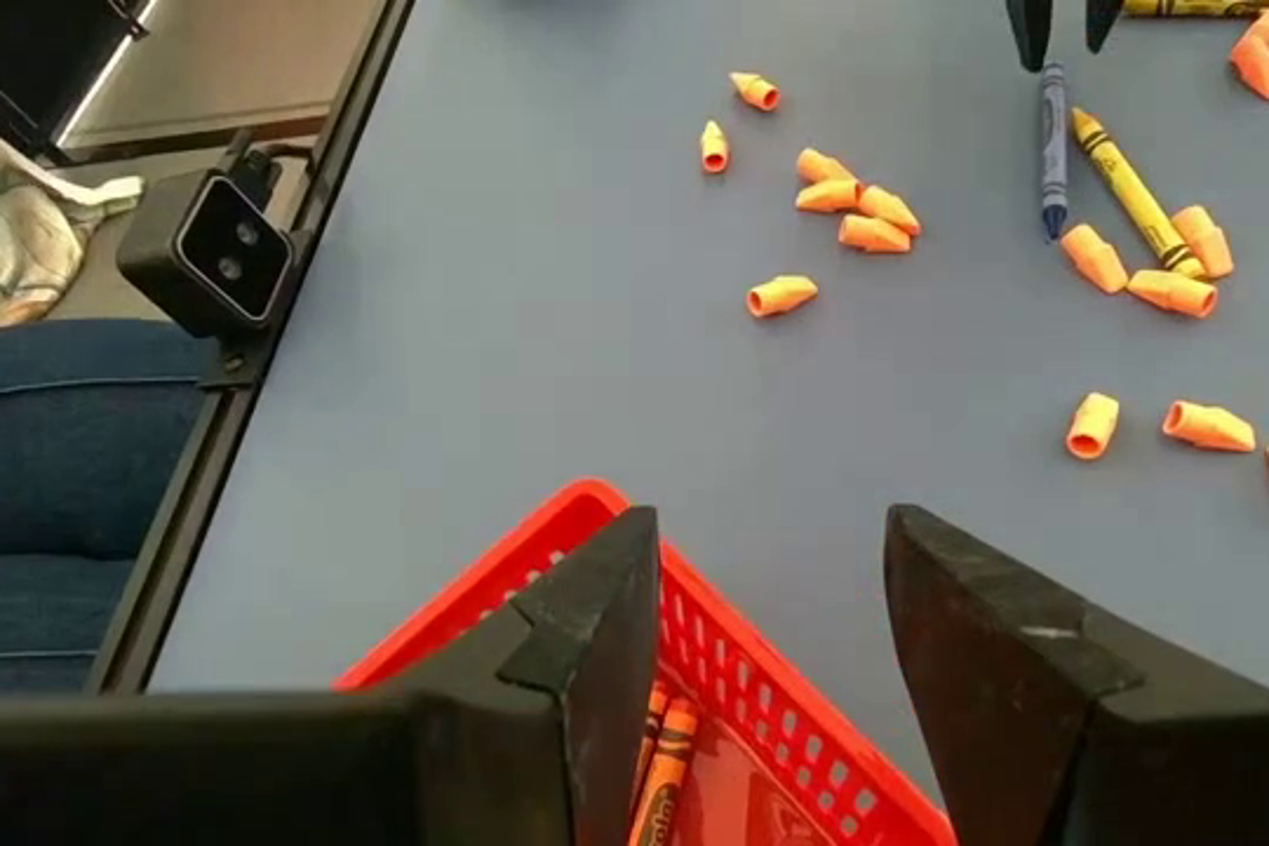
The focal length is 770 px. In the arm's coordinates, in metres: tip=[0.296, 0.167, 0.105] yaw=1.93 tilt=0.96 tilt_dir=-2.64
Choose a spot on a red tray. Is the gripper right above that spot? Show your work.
Red tray: pixel (790, 786)
Spot straight below the gripper: (809, 657)
Error right in the picture ≈ -0.010 m
Error up in the picture ≈ -0.018 m
Picture right, in the arm's axes = (cos(yaw), sin(yaw)) = (cos(1.93), sin(1.93)) = (-0.352, 0.936)
Picture up, in the arm's axes = (-sin(yaw), cos(yaw)) = (-0.936, -0.352)
Move = error right × picture right + error up × picture up = -0.010 × (-0.352, 0.936) + (-0.018) × (-0.936, -0.352) = (0.020, -0.003) m
Goal = tip + move = (0.296, 0.167) + (0.020, -0.003) = (0.316, 0.164) m
Distance to move = √(0.020² + (-0.003)²) = 0.02022 m
Lined up (within 0.02 m)? 0.02022 ≥ 0.02, so no
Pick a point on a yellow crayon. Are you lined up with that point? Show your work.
Yellow crayon: pixel (1140, 207)
Spot straight below the gripper: (809, 657)
Error right in the picture ≈ 0.122 m
Error up in the picture ≈ 0.161 m
Picture right, in the arm's axes = (cos(yaw), sin(yaw)) = (cos(1.93), sin(1.93)) = (-0.352, 0.936)
Picture up, in the arm's axes = (-sin(yaw), cos(yaw)) = (-0.936, -0.352)
Move = error right × picture right + error up × picture up = 0.122 × (-0.352, 0.936) + 0.161 × (-0.936, -0.352) = (-0.194, 0.058) m
Goal = tip + move = (0.296, 0.167) + (-0.194, 0.058) = (0.102, 0.225) m
Distance to move = √((-0.194)² + 0.058²) = 0.202 m
Lined up (within 0.02 m)? 0.202 ≥ 0.02, so no
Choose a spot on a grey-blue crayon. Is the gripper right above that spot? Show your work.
Grey-blue crayon: pixel (1051, 78)
Spot straight below the gripper: (809, 657)
Error right in the picture ≈ 0.113 m
Error up in the picture ≈ 0.244 m
Picture right, in the arm's axes = (cos(yaw), sin(yaw)) = (cos(1.93), sin(1.93)) = (-0.352, 0.936)
Picture up, in the arm's axes = (-sin(yaw), cos(yaw)) = (-0.936, -0.352)
Move = error right × picture right + error up × picture up = 0.113 × (-0.352, 0.936) + 0.244 × (-0.936, -0.352) = (-0.268, 0.020) m
Goal = tip + move = (0.296, 0.167) + (-0.268, 0.020) = (0.028, 0.187) m
Distance to move = √((-0.268)² + 0.020²) = 0.269 m
Lined up (within 0.02 m)? 0.269 ≥ 0.02, so no
